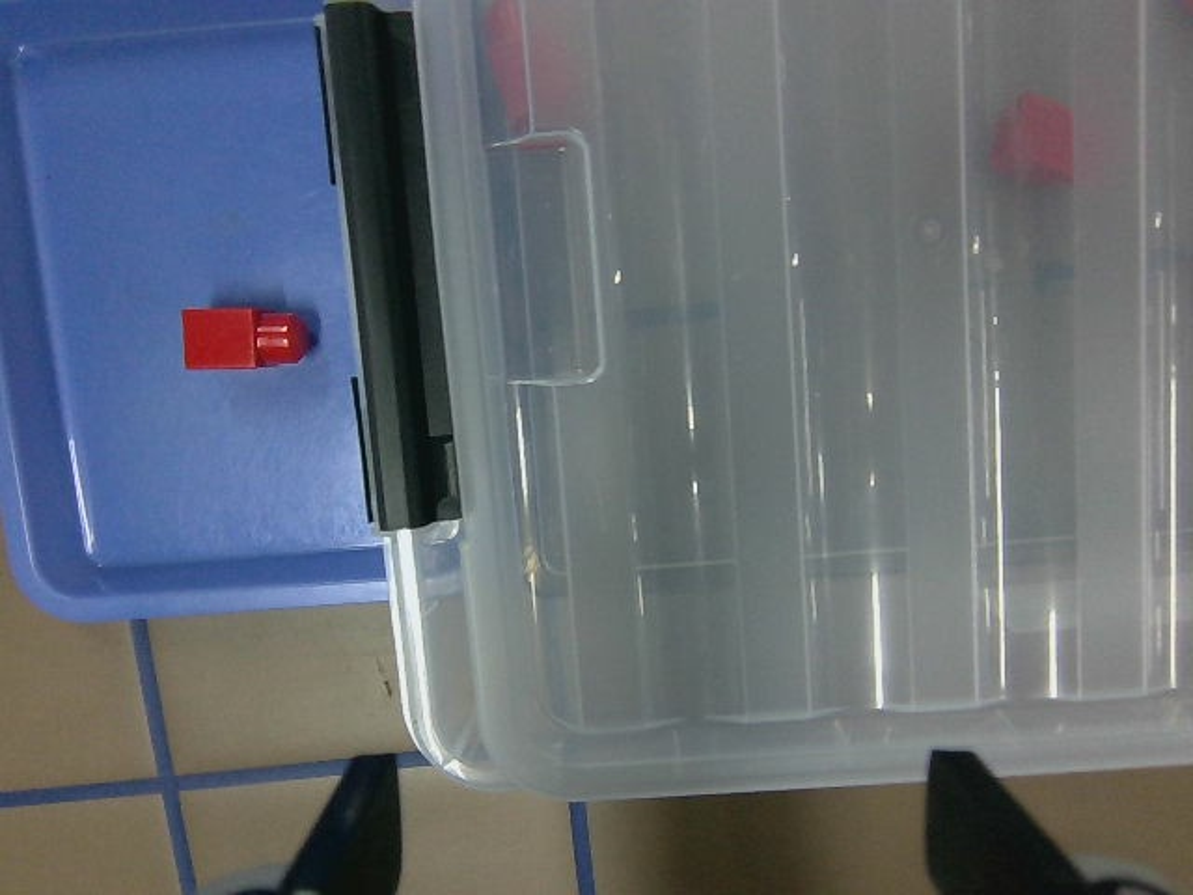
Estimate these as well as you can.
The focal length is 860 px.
will need to grip the red block at x=220, y=336, how wide is it
Measure in centimeters. Digits only.
3.1
Determine whether the red block at x=220, y=336 or the black latch at x=366, y=45 is closer to the camera.
black latch
